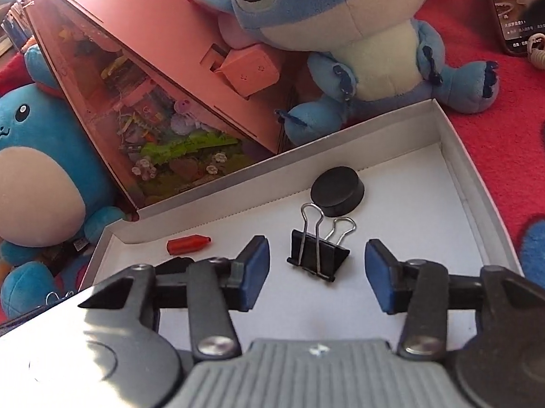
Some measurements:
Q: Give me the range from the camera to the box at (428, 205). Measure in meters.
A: ~0.190 meters.
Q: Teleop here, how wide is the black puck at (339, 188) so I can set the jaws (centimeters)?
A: ~3.1 centimeters.
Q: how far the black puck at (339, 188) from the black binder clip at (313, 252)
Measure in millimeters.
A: ~45 millimeters.
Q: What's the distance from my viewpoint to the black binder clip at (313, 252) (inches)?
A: ~7.5 inches.
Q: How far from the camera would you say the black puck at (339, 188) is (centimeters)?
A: ~21.6 centimeters.
